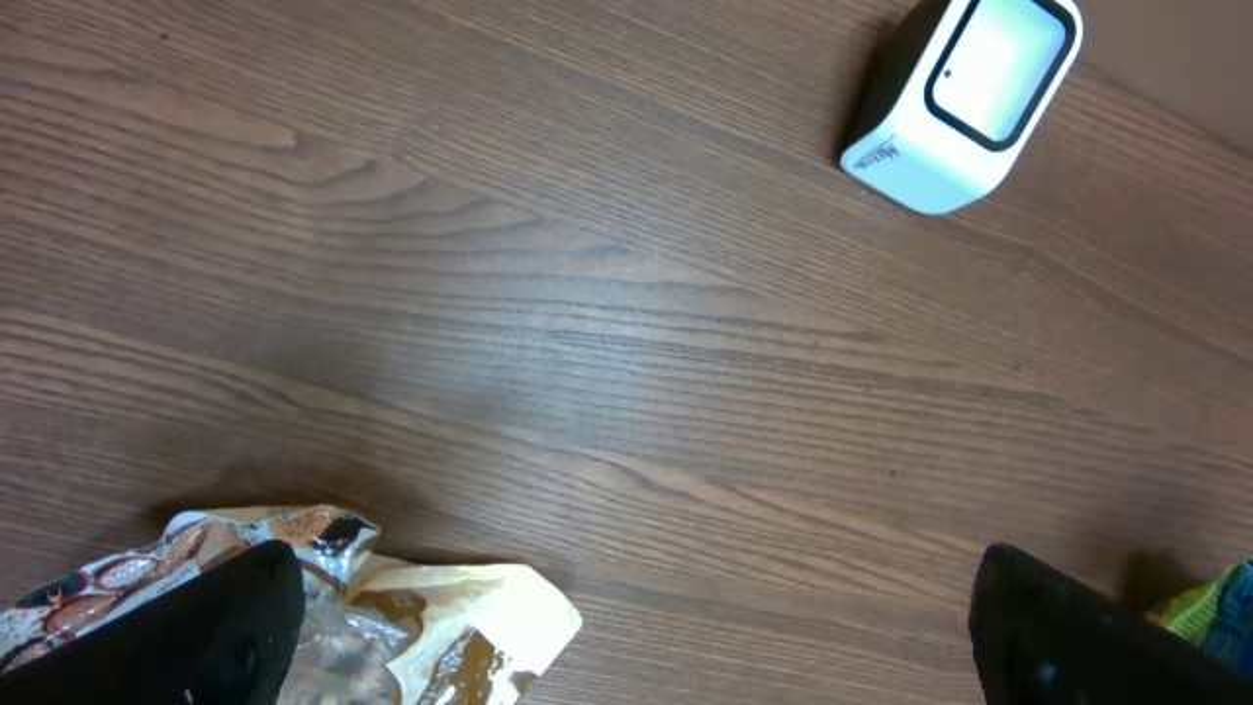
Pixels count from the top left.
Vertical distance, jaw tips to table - 27.1 centimetres
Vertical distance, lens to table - 36.3 centimetres
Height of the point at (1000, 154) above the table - 6.6 centimetres
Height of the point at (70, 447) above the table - 0.0 centimetres
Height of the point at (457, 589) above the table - 2.7 centimetres
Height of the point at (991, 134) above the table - 6.7 centimetres
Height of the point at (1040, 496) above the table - 0.0 centimetres
